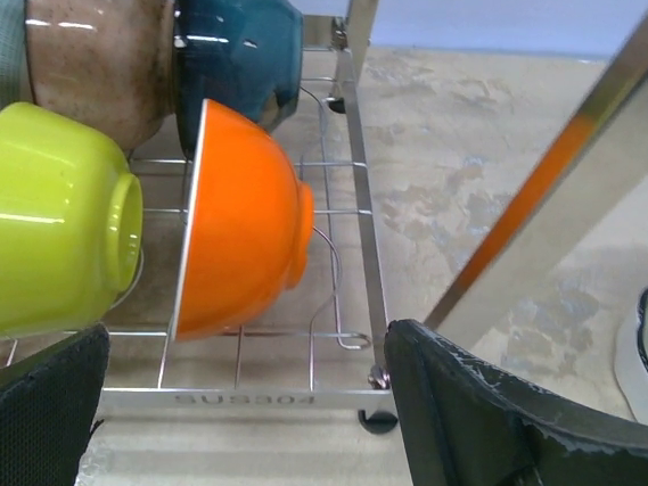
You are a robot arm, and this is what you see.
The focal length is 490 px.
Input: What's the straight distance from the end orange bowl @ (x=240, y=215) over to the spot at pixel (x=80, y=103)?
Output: 122mm
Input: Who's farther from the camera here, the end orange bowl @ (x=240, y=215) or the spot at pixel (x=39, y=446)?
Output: the end orange bowl @ (x=240, y=215)
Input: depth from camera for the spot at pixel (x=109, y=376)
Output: 279mm
